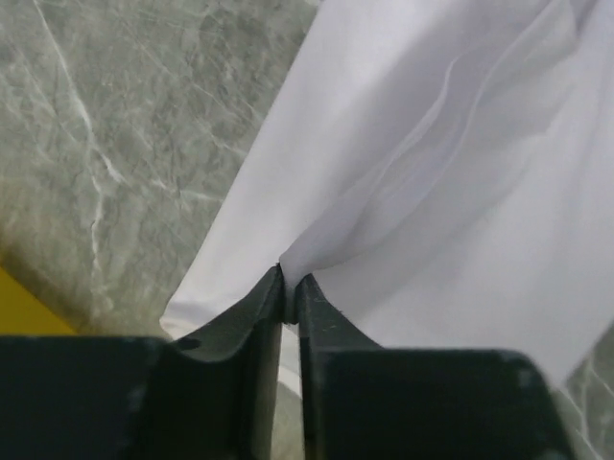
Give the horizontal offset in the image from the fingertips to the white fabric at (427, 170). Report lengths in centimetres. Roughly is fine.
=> Maybe 7 cm to the right.
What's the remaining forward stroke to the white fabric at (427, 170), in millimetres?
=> Something like 76 mm.
